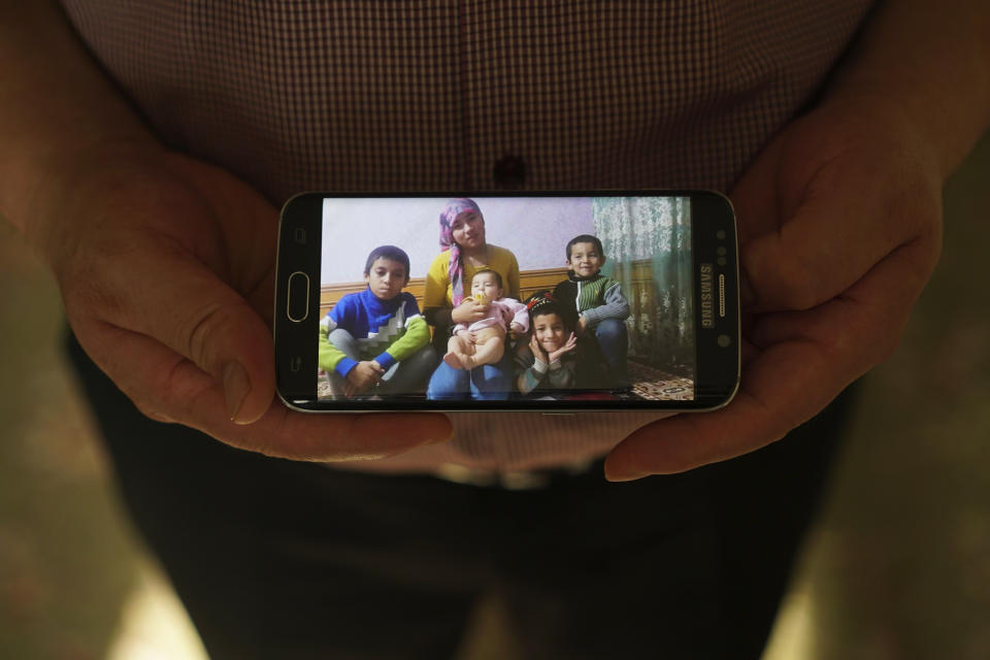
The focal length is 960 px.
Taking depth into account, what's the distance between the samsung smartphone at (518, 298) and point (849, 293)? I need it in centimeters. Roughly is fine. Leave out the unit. 10
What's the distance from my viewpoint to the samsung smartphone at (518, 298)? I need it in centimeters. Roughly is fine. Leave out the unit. 30
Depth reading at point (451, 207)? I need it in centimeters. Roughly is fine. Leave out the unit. 30
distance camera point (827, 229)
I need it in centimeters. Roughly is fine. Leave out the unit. 28
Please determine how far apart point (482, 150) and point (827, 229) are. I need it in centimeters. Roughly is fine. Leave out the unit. 11
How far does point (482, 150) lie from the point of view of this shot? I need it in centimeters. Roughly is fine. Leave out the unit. 30
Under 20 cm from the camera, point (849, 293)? no
